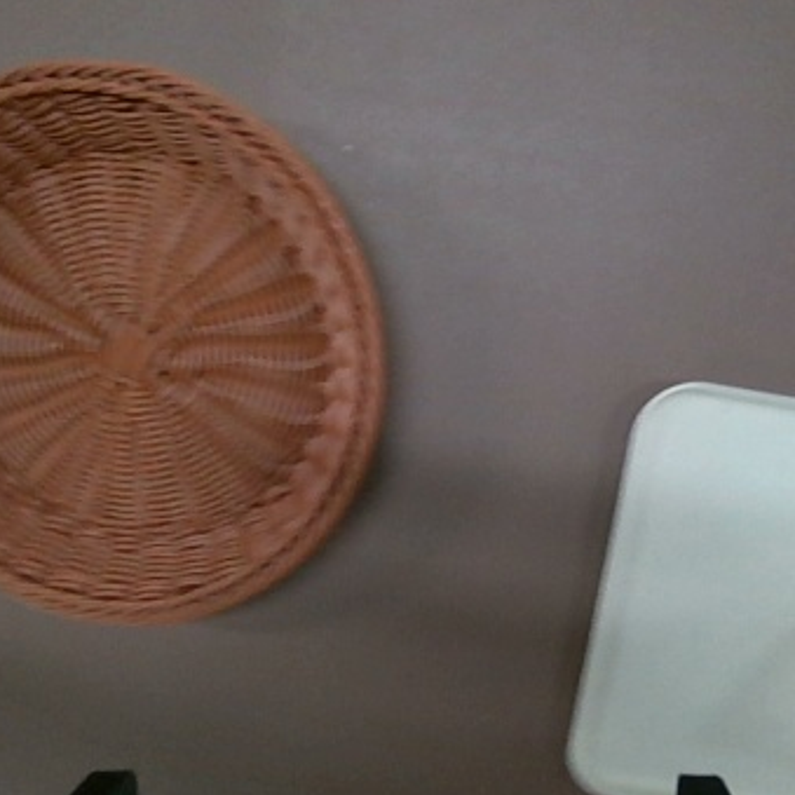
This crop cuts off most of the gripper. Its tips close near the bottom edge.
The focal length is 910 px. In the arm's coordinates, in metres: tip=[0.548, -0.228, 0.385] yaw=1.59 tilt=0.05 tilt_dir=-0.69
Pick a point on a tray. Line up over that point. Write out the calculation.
Tray: pixel (735, 601)
Where the gripper would land: (478, 451)
Error right in the picture ≈ 0.155 m
Error up in the picture ≈ -0.094 m
Picture right, in the arm's axes = (cos(yaw), sin(yaw)) = (cos(1.59), sin(1.59)) = (-0.019, 1.000)
Picture up, in the arm's axes = (-sin(yaw), cos(yaw)) = (-1.000, -0.019)
Move = error right × picture right + error up × picture up = 0.155 × (-0.019, 1.000) + (-0.094) × (-1.000, -0.019) = (0.091, 0.157) m
Goal = tip + move = (0.548, -0.228) + (0.091, 0.157) = (0.639, -0.071) m
Length of the move = √(0.091² + 0.157²) = 0.181 m
Lined up before moving (within 0.02 m)? 0.181 ≥ 0.02, so no
